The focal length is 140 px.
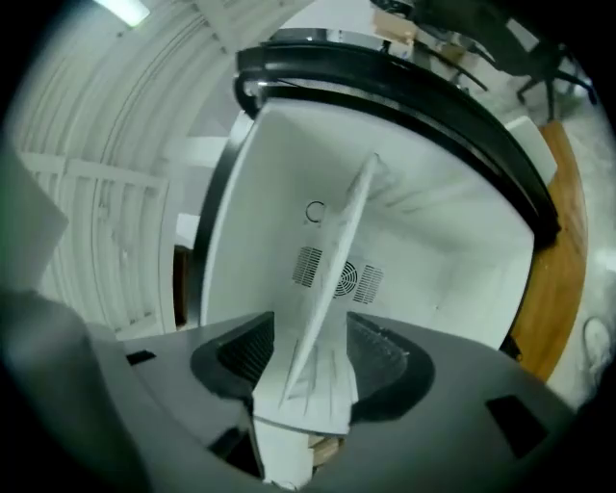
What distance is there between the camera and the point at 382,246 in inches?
12.40

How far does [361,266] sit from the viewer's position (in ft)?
1.047

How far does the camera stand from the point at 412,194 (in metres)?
0.188

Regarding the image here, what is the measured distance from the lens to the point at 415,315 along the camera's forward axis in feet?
1.047

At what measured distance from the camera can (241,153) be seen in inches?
4.56

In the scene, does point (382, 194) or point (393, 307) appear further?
point (393, 307)

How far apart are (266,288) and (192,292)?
18.0 centimetres

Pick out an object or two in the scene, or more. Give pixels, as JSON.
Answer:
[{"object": "white shelf", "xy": [331, 270]}]

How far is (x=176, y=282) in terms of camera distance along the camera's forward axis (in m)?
1.589

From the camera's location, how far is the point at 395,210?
270mm

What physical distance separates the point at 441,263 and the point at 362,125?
0.400 m

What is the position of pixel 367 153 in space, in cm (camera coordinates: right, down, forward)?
(6.9, -10.4, 14.4)

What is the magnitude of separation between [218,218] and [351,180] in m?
0.195

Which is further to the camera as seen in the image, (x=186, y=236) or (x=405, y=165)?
(x=186, y=236)

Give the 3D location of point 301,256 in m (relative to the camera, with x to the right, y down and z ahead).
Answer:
(-0.012, 0.029, 0.329)

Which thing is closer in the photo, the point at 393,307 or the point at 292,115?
the point at 292,115

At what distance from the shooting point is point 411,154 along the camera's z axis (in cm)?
11.7

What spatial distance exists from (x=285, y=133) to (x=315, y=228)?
0.688 feet
